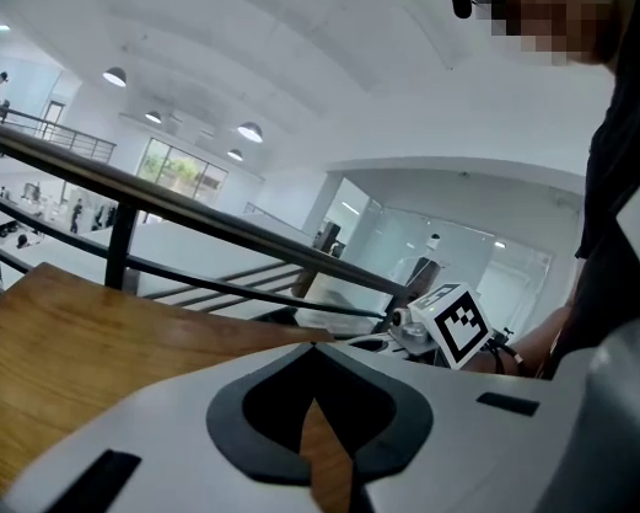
closer one (pixel 428,271, pixel 362,166) ... Pixel 428,271
further back: pixel 268,94 or pixel 262,161 ... Pixel 262,161
viewer distance to pixel 408,310 ... 21 cm
pixel 428,271 → pixel 408,310 length ... 134 cm
pixel 162,159 depth from viewpoint ... 440 cm
camera depth of pixel 215,128 ... 451 cm
